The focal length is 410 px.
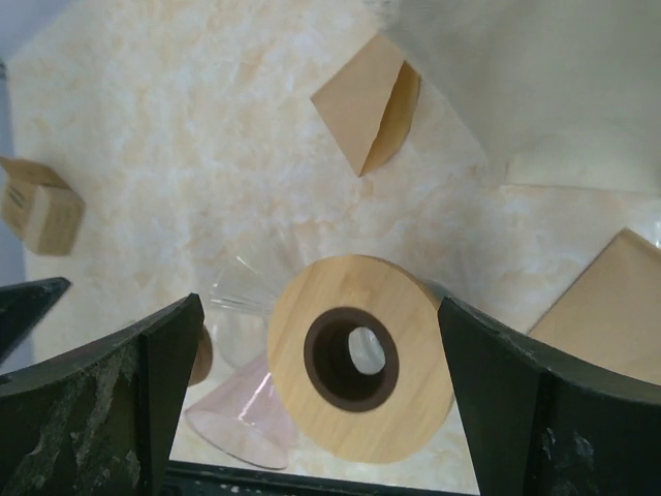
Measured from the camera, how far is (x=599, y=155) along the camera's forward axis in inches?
10.91

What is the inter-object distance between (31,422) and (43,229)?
2.147 feet

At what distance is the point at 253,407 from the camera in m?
0.455

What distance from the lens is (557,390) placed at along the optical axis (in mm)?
75

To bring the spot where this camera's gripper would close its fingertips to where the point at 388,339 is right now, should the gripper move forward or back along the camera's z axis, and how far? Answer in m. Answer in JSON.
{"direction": "forward", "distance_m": 0.071}

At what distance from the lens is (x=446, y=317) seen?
143 millimetres

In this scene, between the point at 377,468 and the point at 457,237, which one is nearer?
the point at 457,237

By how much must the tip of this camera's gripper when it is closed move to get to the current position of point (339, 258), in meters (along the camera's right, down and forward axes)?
(0.009, -0.016, 0.087)

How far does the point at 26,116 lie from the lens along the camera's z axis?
713 mm

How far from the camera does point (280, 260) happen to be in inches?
17.11

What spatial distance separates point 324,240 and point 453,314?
0.278 meters

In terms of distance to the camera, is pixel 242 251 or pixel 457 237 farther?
pixel 242 251

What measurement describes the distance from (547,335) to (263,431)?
1.015ft

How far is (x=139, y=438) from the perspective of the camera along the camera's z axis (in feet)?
0.324

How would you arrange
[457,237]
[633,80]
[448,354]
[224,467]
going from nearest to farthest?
[448,354] → [633,80] → [457,237] → [224,467]

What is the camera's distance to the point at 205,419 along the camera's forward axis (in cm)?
49.4

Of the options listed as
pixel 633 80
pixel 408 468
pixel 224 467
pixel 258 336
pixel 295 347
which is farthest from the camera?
pixel 224 467

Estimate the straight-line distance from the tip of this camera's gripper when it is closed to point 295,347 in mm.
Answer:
111

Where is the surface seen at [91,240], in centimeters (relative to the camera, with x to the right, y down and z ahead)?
(-36.5, -1.7, 61.3)

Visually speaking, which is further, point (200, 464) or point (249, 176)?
point (200, 464)

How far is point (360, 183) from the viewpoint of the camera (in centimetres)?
38.7

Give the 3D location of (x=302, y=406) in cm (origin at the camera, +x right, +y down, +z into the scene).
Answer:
(-1.7, 9.6, 25.0)

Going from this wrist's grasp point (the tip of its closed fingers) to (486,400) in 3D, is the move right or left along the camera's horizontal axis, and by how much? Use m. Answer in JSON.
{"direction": "right", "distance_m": 0.045}

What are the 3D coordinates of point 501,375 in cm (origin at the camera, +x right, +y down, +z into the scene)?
(4.2, 3.0, 9.8)

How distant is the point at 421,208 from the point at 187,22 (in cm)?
39.0

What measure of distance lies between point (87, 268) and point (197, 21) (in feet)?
1.298

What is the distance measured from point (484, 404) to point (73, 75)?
76.3 cm
